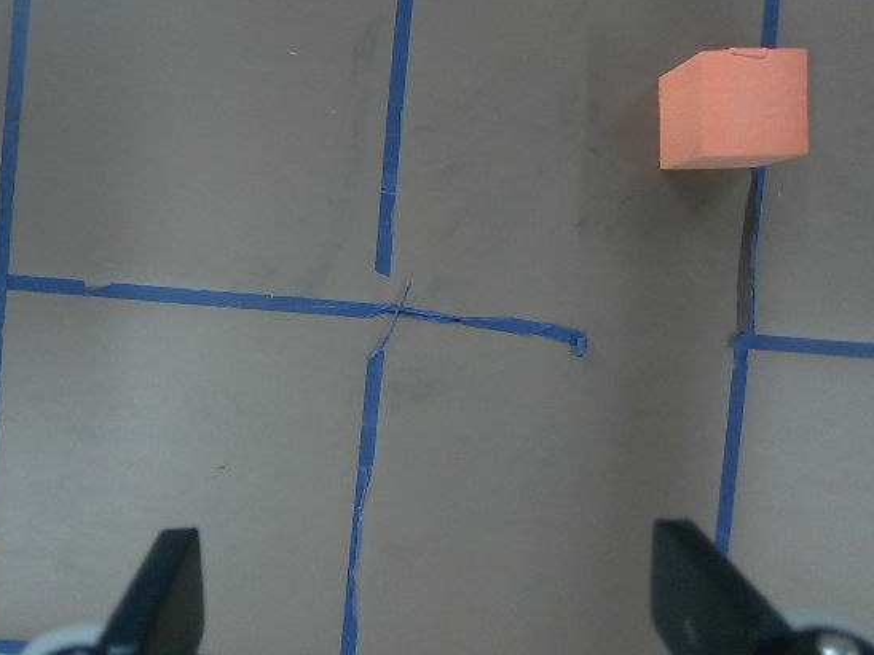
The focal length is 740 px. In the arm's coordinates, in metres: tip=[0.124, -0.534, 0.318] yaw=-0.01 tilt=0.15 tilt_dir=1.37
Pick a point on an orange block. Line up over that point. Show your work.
Orange block: at (734, 104)
Going straight down, the gripper lands at: (377, 383)
Gap right in the picture ≈ 0.202 m
Gap up in the picture ≈ 0.159 m
Picture right, in the arm's axes = (cos(yaw), sin(yaw)) = (cos(-0.01), sin(-0.01)) = (1.000, -0.010)
Picture up, in the arm's axes = (-sin(yaw), cos(yaw)) = (0.010, 1.000)
Move = gap right * picture right + gap up * picture up = 0.202 * (1.000, -0.010) + 0.159 * (0.010, 1.000) = (0.204, 0.157) m
New position = tip + move = (0.124, -0.534) + (0.204, 0.157) = (0.328, -0.377) m
Distance to move = sqrt(0.204^2 + 0.157^2) = 0.257 m
Lined up to begin with (within 0.02 m)? 0.257 >= 0.02, so no
